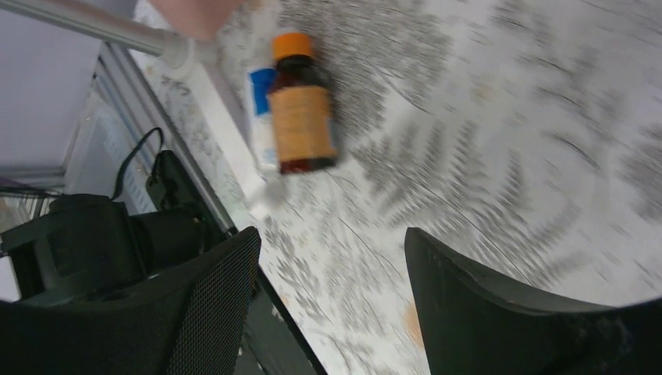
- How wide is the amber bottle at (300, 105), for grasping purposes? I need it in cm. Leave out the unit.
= 4.1
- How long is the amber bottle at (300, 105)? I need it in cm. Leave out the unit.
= 9.9
